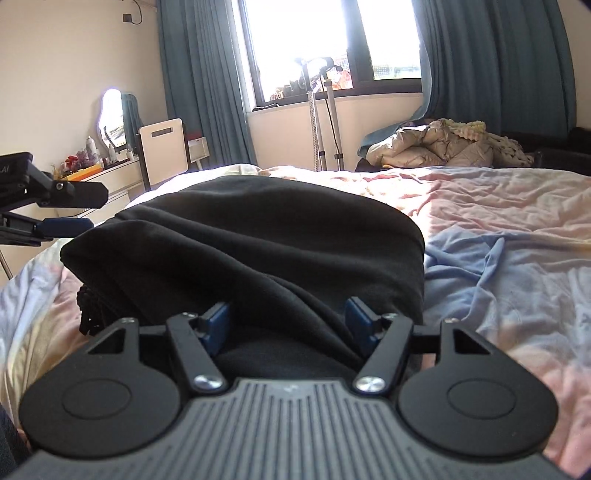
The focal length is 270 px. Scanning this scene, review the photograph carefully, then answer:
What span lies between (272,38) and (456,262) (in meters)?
2.16

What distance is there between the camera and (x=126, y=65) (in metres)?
1.50

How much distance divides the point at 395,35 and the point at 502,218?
5.565 ft

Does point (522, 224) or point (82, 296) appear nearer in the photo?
point (82, 296)

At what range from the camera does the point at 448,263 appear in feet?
0.94

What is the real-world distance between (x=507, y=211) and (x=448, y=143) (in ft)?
2.77

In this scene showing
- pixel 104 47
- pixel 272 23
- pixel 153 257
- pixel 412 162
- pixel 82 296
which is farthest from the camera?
pixel 272 23

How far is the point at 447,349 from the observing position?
0.07 metres

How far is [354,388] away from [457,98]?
5.871 feet

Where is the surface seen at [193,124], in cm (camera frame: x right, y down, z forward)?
(-77.6, -90.3, 198.8)

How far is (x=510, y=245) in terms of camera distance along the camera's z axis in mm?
276

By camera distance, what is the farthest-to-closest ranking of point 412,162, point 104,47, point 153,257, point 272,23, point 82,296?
point 272,23 > point 104,47 > point 412,162 > point 82,296 > point 153,257

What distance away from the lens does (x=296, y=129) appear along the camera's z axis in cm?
181.4

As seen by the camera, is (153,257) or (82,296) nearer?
(153,257)

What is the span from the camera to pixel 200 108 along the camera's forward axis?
1.89 metres

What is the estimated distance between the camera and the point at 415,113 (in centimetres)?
146.2

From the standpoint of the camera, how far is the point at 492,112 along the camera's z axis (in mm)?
1208

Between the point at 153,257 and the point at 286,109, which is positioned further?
the point at 286,109

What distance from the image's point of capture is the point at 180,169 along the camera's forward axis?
5.151 feet

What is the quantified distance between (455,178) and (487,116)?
1.23 metres

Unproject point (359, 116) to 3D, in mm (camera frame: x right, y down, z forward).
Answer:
(458, -791, 1646)

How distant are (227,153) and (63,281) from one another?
1.80 m

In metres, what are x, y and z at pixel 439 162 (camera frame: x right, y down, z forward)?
(0.682, -0.342, 1.095)
